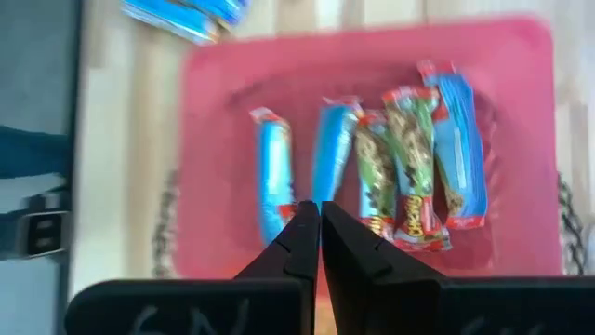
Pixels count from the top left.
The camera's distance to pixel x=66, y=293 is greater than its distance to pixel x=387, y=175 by 0.09 meters.
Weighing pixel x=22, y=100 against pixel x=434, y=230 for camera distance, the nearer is pixel x=434, y=230.
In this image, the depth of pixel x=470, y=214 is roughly 0.23 meters.
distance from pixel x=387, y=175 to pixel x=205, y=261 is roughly 0.19 meters
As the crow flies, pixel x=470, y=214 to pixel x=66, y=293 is 0.42 meters.
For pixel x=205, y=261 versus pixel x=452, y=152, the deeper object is pixel x=205, y=261.
